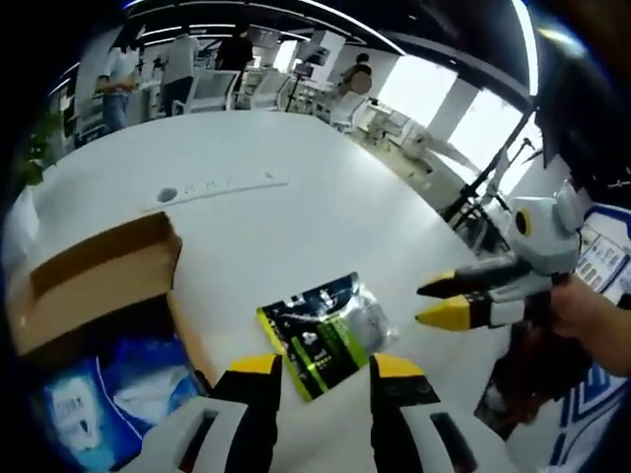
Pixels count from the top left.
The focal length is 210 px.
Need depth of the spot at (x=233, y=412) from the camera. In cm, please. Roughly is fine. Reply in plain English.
Estimated at 5 centimetres.
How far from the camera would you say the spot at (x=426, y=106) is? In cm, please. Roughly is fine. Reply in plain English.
The spot at (x=426, y=106) sits about 328 centimetres away.
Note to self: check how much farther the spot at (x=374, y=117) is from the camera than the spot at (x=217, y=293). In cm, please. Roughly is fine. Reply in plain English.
Around 340 centimetres, I think.
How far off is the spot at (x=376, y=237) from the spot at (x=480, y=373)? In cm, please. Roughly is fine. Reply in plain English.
Best guess: 35 centimetres.
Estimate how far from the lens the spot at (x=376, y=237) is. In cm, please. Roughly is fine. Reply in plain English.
40 centimetres.
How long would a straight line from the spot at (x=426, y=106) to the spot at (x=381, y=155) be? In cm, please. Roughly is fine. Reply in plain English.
approx 192 centimetres
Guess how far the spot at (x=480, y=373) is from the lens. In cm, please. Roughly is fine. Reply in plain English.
It's 27 centimetres away.
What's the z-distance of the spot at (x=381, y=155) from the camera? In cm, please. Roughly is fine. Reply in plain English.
Estimated at 327 centimetres.
